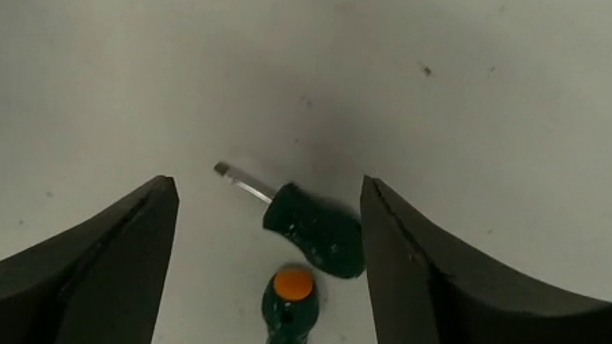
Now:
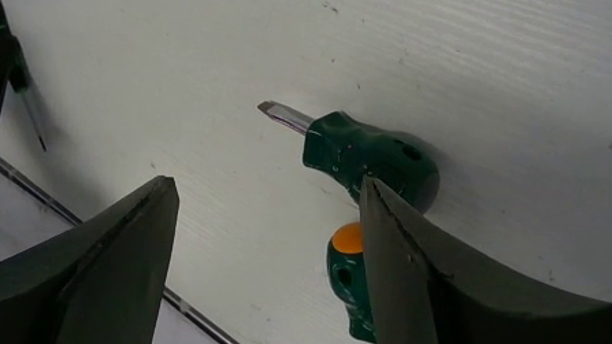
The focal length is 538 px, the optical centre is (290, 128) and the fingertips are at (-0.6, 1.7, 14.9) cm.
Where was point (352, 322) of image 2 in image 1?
out of view
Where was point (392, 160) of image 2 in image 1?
[343, 232]
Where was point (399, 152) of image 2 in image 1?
[351, 227]
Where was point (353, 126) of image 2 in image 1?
[309, 198]
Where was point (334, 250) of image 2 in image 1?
[274, 293]
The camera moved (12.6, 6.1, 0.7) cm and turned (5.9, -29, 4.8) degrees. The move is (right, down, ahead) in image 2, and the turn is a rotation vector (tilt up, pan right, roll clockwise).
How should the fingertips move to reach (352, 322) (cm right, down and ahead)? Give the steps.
In image 1: out of view, so can't triangulate
Estimated depth ≈ 26.3 cm
Right of the camera = (x - centre x) × depth / focal length = (352 - 290) × 26.3 / 538 = 3.0 cm
Down from the camera = (y - centre y) × depth / focal length = (322 - 128) × 26.3 / 538 = 9.5 cm
Offset = (right, down, depth) - fingertips = (3.0, 9.5, 26.3) - (-0.6, 1.7, 14.9) = (3.6, 7.8, 11.4) cm
Between the fingers? no
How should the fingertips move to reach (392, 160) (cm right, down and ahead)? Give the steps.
In image 1: (343, 232)
Lens distortion: small
With the camera's turn undone = (343, 232) rotated by (-5.9, 29, -4.8) degrees = (683, 302)
Parallax in x = 683 - 392 = 291 px
Pixels from centre = 683 - 290 = 393 px
Depth = (focal length × move right - pixels from centre × move ahead) / parallax = (538 × 12.6 - 393 × 0.7) / 291 = (6778.8 - 275.1) / 291 = 6503.7 / 291 = 22.3 cm
Right of the camera = (x - centre x) × depth / focal length = (392 - 290) × 22.3 / 538 = 4.2 cm
Down from the camera = (y - centre y) × depth / focal length = (160 - 128) × 22.3 / 538 = 1.3 cm
Offset = (right, down, depth) - fingertips = (4.2, 1.3, 22.3) - (-0.6, 1.7, 14.9) = (4.8, -0.4, 7.4) cm
Between the fingers? no
